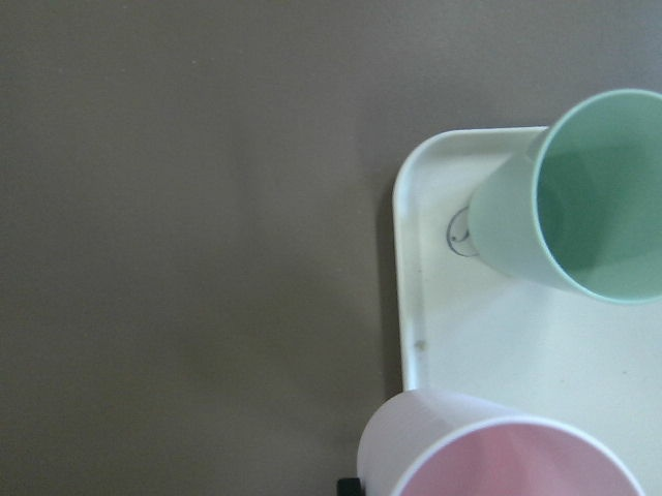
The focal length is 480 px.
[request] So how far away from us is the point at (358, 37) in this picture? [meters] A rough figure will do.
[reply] 0.25
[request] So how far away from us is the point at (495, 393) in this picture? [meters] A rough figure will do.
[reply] 0.24
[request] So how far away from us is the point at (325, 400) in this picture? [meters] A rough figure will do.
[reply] 0.24
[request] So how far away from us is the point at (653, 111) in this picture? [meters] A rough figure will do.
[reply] 0.17
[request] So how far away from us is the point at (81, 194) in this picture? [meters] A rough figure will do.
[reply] 0.23
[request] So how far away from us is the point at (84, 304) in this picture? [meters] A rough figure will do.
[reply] 0.23
